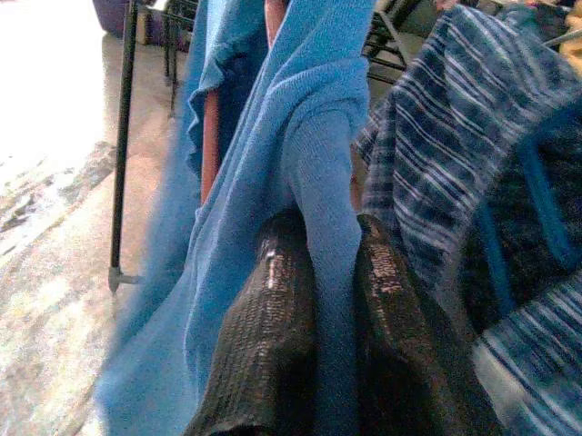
Looking at this photo, what's the depth of point x=272, y=268, in millimeters? No need to be exact. Number only.

66

How far off is point x=120, y=204 from whoever took this picture, in millimeters? No need to be exact. Number only.

716

Of point x=59, y=265 and point x=291, y=113, which one is farther from the camera?

point x=59, y=265

Which sits further from the lens, point x=101, y=274 or point x=396, y=293?

point x=101, y=274

What's the camera depth reading for point x=70, y=367, in millimeters? No need to be exact. Number only.

691

